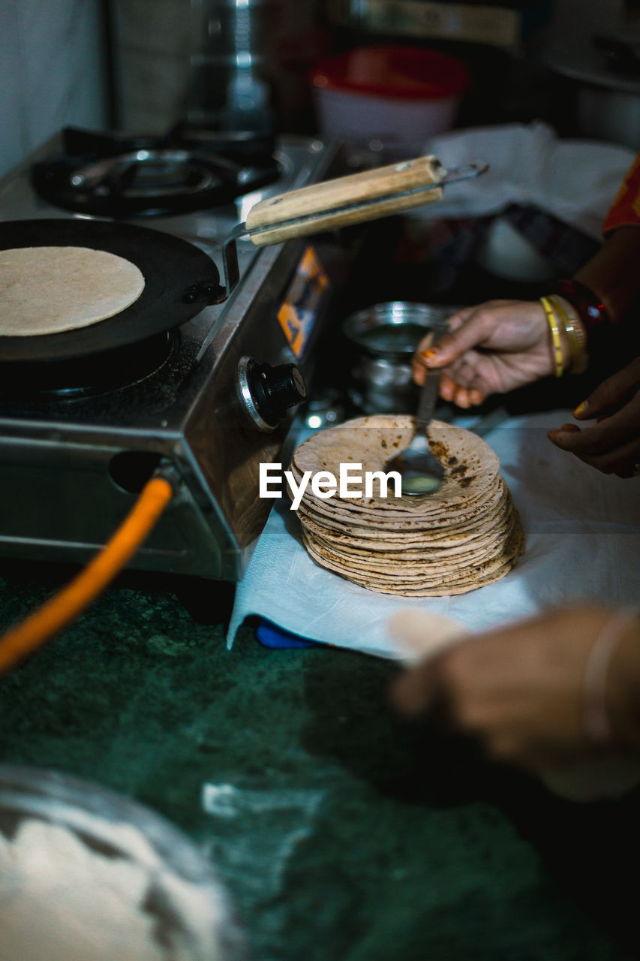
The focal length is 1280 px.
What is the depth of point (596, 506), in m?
0.95
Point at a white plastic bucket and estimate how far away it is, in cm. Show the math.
Position in the image: (387, 94)
Opposite edges: (314, 98), (466, 86)
Span in pixels = √((466 - 314)² + (98 - 86)²) = 152 px
True span ≈ 16.1 cm
Depth = focal length · true span / span in pixels = 1280 · 16.1 / 152 = 135.6 cm
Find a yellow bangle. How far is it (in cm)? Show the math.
Position in the image: (554, 336)
Opposite edges: (546, 297), (561, 376)
Span in pixels = √((561 - 546)² + (376 - 297)²) = 80 px
True span ≈ 6.4 cm
Depth = focal length · true span / span in pixels = 1280 · 6.4 / 80 = 102.4 cm
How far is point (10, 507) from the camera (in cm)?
80.1
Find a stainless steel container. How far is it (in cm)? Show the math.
Position in the image: (387, 353)
Opposite edges: (368, 412), (404, 301)
Span in pixels = √((404 - 368)² + (412 - 301)²) = 117 px
True span ≈ 9.4 cm
Depth = focal length · true span / span in pixels = 1280 · 9.4 / 117 = 102.8 cm
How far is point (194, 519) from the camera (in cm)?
78.8
